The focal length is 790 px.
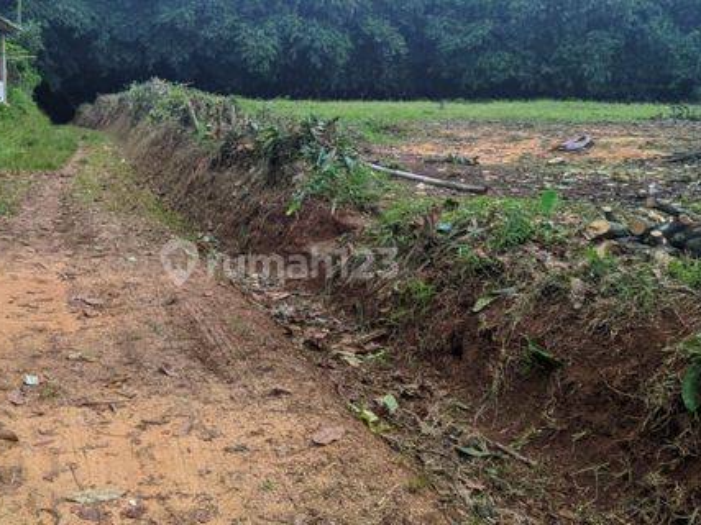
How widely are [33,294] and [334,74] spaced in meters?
29.9

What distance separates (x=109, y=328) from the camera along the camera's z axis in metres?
4.69

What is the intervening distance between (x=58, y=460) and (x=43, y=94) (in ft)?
113

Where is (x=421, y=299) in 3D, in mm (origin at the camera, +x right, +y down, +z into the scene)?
(420, 223, 4808)

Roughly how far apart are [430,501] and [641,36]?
33552 millimetres

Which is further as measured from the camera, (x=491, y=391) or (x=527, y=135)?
(x=527, y=135)

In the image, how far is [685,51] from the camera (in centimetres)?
3279

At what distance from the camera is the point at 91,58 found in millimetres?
32294

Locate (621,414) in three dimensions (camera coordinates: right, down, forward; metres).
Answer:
(1.14, 0.64, 3.45)

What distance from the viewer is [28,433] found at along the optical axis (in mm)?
3289

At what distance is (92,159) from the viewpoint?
45.8 feet

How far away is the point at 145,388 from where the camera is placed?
391cm

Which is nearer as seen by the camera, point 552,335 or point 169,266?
point 552,335

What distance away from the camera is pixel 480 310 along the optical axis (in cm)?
440

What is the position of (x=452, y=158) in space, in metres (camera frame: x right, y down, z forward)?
(1.36, -1.41, 10.79)

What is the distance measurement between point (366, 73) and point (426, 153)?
24.1 m

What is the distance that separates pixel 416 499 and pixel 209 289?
9.73 ft

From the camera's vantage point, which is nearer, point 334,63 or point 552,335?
point 552,335

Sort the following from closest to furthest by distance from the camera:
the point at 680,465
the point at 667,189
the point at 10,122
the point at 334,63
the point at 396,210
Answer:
the point at 680,465
the point at 396,210
the point at 667,189
the point at 10,122
the point at 334,63

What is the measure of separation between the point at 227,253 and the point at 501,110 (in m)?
16.9

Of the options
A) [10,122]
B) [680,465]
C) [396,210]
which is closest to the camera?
[680,465]

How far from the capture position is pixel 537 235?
192 inches

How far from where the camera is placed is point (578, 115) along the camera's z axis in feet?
66.0
